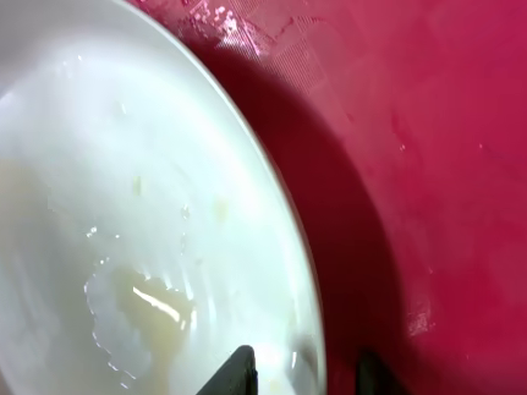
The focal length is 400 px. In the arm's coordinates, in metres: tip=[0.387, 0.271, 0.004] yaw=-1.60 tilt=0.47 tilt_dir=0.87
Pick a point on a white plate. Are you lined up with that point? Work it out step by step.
White plate: at (98, 182)
Going straight down, the gripper lands at: (313, 354)
Error right in the image ≈ -0.074 m
Error up in the image ≈ 0.041 m
Image right, in the arm's axes = (cos(yaw), sin(yaw)) = (cos(-1.60), sin(-1.60)) = (-0.029, -1.000)
Image up, in the arm's axes = (-sin(yaw), cos(yaw)) = (1.000, -0.029)
Move = error right × image right + error up × image up = -0.074 × (-0.029, -1.000) + 0.041 × (1.000, -0.029) = (0.043, 0.073) m
Target = tip + move = (0.387, 0.271) + (0.043, 0.073) = (0.430, 0.344) m
Length of the move = √(0.043² + 0.073²) = 0.085 m
Lined up (within 0.02 m)? 0.085 ≥ 0.02, so no
